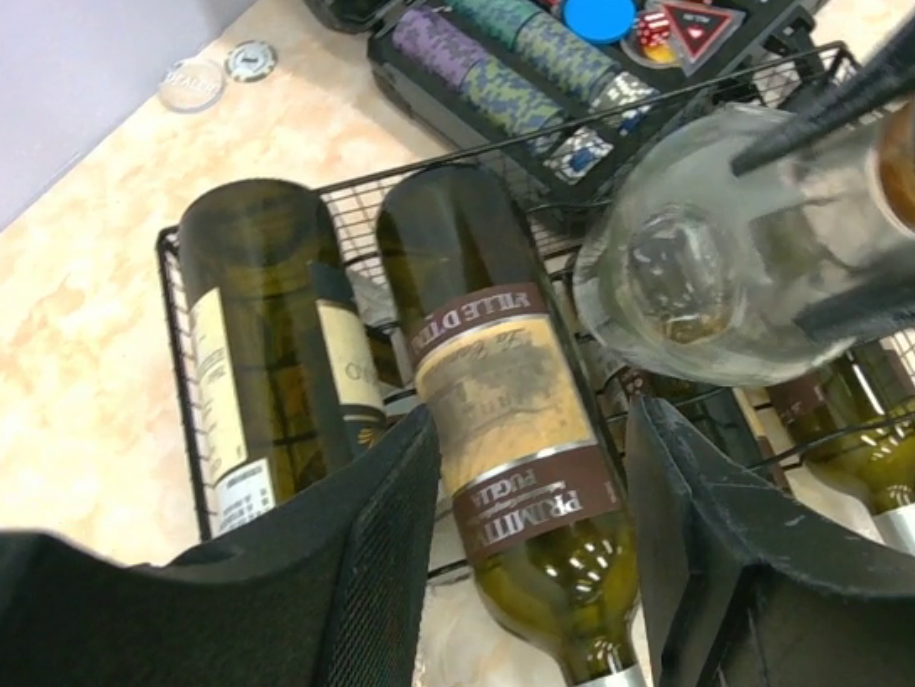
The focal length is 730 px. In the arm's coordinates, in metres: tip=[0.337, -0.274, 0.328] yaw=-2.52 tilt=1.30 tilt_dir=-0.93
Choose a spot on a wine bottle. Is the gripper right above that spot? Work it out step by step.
Wine bottle: pixel (294, 414)
Spot straight below the gripper: (555, 523)
Gap right in the image ≈ -0.102 m
Gap up in the image ≈ 0.041 m
Image right, in the arm's axes = (cos(yaw), sin(yaw)) = (cos(-2.52), sin(-2.52)) = (-0.813, -0.582)
Image up, in the arm's axes = (-sin(yaw), cos(yaw)) = (0.582, -0.813)
Move = gap right · image right + gap up · image up = -0.102 · (-0.813, -0.582) + 0.041 · (0.582, -0.813) = (0.107, 0.026) m
Target = tip + move = (0.337, -0.274) + (0.107, 0.026) = (0.444, -0.248) m
Distance to move = √(0.107² + 0.026²) = 0.110 m
Lined up (within 0.02 m)? 0.110 ≥ 0.02, so no
